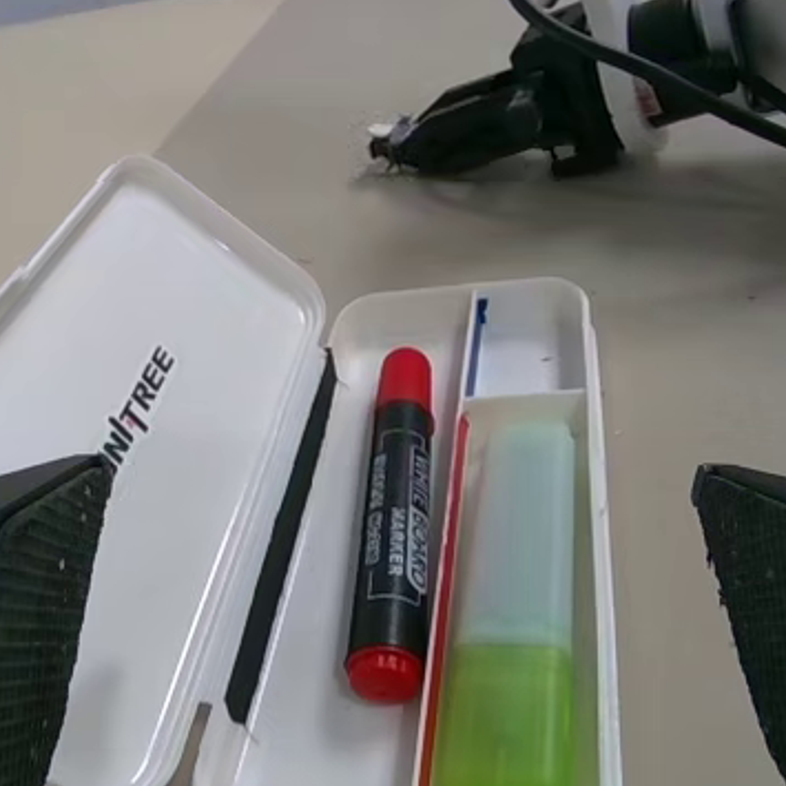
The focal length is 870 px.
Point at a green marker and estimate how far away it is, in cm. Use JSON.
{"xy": [508, 716], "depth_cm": 19.2}
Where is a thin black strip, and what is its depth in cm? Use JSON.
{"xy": [246, 671], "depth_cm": 22.4}
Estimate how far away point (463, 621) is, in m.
0.215
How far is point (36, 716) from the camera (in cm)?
7.8
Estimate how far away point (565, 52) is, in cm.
34.3
